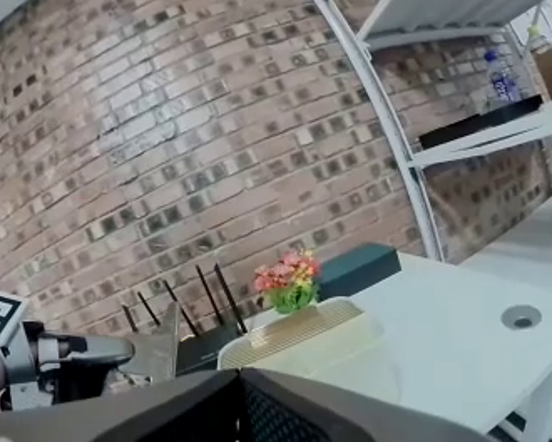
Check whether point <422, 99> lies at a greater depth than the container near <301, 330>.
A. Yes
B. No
A
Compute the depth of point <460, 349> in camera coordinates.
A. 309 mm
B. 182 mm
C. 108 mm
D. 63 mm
A
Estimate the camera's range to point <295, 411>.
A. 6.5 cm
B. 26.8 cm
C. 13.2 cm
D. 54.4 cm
A
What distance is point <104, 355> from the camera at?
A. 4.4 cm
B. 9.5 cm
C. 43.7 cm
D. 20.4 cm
D
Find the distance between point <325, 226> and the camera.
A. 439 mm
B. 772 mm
B
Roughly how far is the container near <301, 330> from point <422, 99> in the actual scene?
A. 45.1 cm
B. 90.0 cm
B
